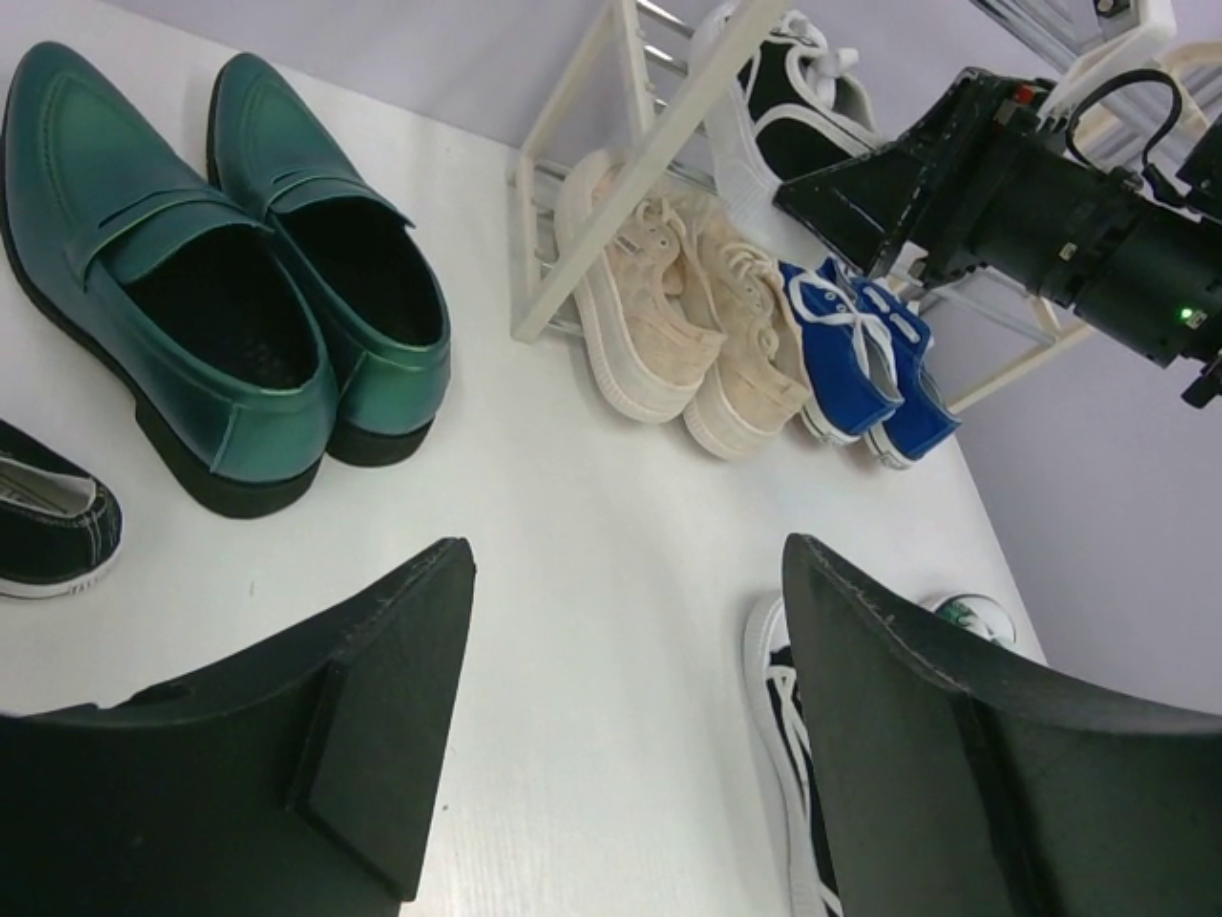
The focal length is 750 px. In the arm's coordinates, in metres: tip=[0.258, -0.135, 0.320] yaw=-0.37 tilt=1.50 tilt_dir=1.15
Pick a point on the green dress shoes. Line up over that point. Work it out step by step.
Green dress shoes: at (228, 289)
Going straight down, the gripper lands at: (301, 803)
Offset right in the image ≈ -0.108 m
Offset up in the image ≈ 0.218 m
Image right, in the arm's axes = (cos(yaw), sin(yaw)) = (cos(-0.37), sin(-0.37)) = (0.932, -0.362)
Image up, in the arm's axes = (-sin(yaw), cos(yaw)) = (0.362, 0.932)
Move = offset right · image right + offset up · image up = -0.108 · (0.932, -0.362) + 0.218 · (0.362, 0.932) = (-0.022, 0.242) m
New position = tip + move = (0.258, -0.135) + (-0.022, 0.242) = (0.236, 0.107) m
Distance to move = √((-0.022)² + 0.242²) = 0.243 m
Already lined up (within 0.02 m)? 0.243 ≥ 0.02, so no
